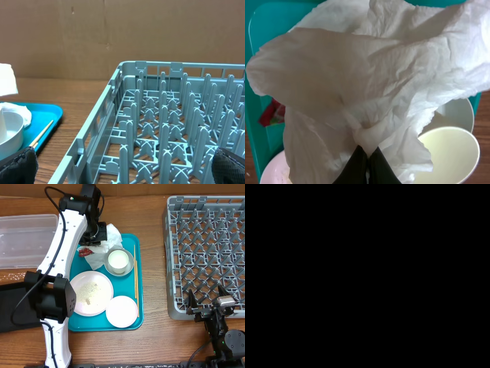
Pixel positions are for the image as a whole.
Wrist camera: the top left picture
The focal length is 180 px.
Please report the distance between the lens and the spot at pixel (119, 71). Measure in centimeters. roughly 44.6 centimeters
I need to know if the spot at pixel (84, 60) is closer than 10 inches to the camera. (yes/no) no
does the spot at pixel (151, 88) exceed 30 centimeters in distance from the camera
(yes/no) yes
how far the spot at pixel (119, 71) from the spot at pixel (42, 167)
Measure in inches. roughly 10.1 inches
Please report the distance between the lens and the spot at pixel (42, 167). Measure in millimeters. roughly 319 millimeters
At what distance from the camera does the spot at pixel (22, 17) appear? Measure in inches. roughly 23.1 inches
